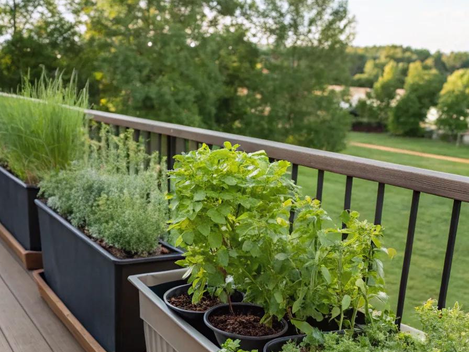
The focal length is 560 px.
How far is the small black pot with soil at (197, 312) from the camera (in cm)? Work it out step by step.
Endpoints: (163, 300), (242, 300)
True size ≈ 25.6 cm
Size in pixels = 242 − 163 = 79 px
Distance from the camera = focal length × true size / size in pixels = 560 × 25.6 / 79 = 181.5 cm
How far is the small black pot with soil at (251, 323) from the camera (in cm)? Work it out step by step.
Endpoints: (203, 317), (287, 329)
True size ≈ 25.2 cm
Size in pixels = √((287 − 203)² + (329 − 317)²) = 85 px
Distance from the camera = focal length × true size / size in pixels = 560 × 25.2 / 85 = 166.0 cm
